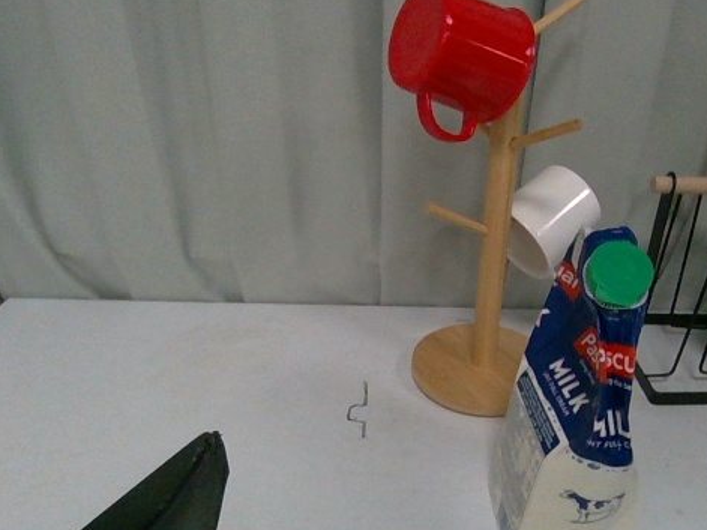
### The arm sets a ruler down so it separates the green cap at 620,272 from the cup. Which side of the ruler is the green cap at 620,272 on in the image, left or right? Return JSON.
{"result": "right"}

### If the cup is nudged a bit to the right in the camera view, does the horizontal gap between it and the green cap at 620,272 shrink? Return JSON.
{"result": "yes"}

### Measuring distance in pixels from the image's bottom edge, which of the green cap at 620,272 or the cup is closer? Return JSON.
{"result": "the green cap"}

